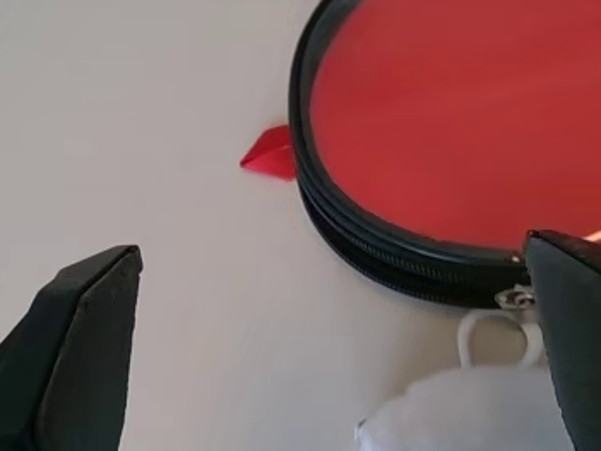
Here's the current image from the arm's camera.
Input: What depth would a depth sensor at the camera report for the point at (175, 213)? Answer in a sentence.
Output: The scene depth at the point at (175, 213) is 28.7 centimeters.
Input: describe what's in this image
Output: A round red item with a black zippered edge sits on a pale surface next to a white object with a loop, with two dark gripper fingers at the sides of the frame.
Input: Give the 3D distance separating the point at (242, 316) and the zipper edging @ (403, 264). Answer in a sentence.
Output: The straight-line distance between the point at (242, 316) and the zipper edging @ (403, 264) is 6.5 centimeters.
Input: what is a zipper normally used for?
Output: It's used to open and close things like bags, cases and clothes.
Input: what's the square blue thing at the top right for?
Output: The thing at the top right is red with a curved edge, not square and blue.
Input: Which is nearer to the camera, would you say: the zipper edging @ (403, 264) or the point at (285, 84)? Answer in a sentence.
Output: Looking at the zipper edging @ (403, 264) and the point at (285, 84), the camera sits closer to the zipper edging @ (403, 264).
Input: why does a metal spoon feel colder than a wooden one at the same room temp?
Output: Metal conducts heat away from your hand faster than wood does.
